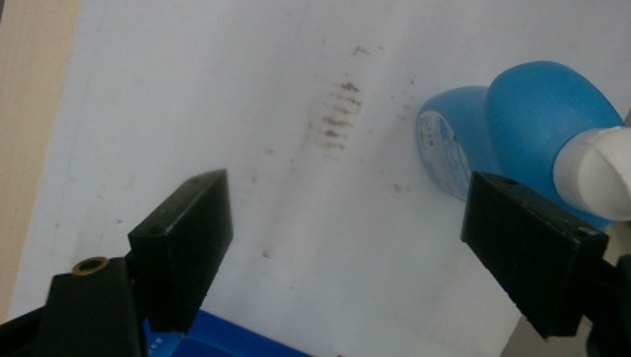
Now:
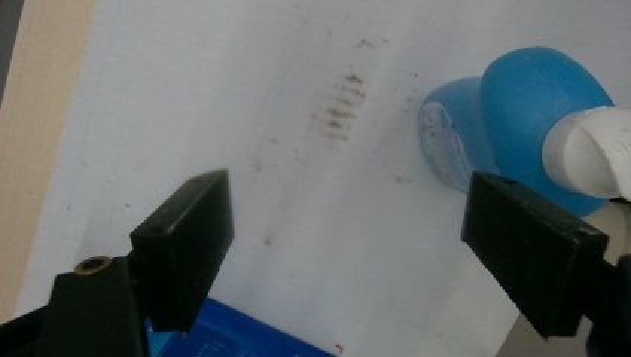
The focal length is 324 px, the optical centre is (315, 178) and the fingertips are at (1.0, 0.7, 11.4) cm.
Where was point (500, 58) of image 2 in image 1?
[507, 72]
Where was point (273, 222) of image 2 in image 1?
[269, 232]
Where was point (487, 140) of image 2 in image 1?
[494, 157]
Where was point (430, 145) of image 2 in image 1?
[429, 153]
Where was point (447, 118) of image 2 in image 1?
[448, 129]
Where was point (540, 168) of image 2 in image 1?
[552, 189]
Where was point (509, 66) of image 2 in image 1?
[516, 80]
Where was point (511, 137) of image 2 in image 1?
[520, 156]
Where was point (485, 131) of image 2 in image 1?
[492, 147]
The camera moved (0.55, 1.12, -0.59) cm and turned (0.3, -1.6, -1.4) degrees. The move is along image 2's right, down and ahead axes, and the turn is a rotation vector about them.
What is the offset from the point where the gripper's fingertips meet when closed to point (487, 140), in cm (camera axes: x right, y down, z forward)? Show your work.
Same point in image 1: (494, 157)
Lens distortion: small
Corrected for the turn = (494, 157) rotated by (-0.3, 1.6, 1.4) degrees = (506, 163)
Parallax in y = 163 - 140 = 23 px
Pixels from centre = 163 - 178 = -15 px
Depth = (focal length × move down - pixels from centre × move ahead) / parallax = (324 × 1.12 - (-15) × (-0.59)) / 23 = (362.88 - 8.85) / 23 = 354.03 / 23 = 15.4 cm
Right of the camera = (x - centre x) × depth / focal length = (487 - 315) × 15.4 / 324 = 8.2 cm
Down from the camera = (y - centre y) × depth / focal length = (140 - 178) × 15.4 / 324 = -1.8 cm
From the fingertips = (right, down, depth) - fingertips = (8.2, -1.8, 15.4) - (1.0, 0.7, 11.4) = (7.2, -2.5, 4.0) cm
Between the fingers? no
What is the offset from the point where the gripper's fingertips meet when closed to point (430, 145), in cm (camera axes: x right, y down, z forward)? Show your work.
Same point in image 1: (429, 153)
Lens distortion: small, but the point shifts too little to triangulate reliably
Estimated depth ≈ 26.8 cm
Right of the camera = (x - centre x) × depth / focal length = (430 - 315) × 26.8 / 324 = 9.5 cm
Down from the camera = (y - centre y) × depth / focal length = (145 - 178) × 26.8 / 324 = -2.7 cm
From the fingertips = (right, down, depth) - fingertips = (9.5, -2.7, 26.8) - (1.0, 0.7, 11.4) = (8.5, -3.4, 15.4) cm
Between the fingers? no
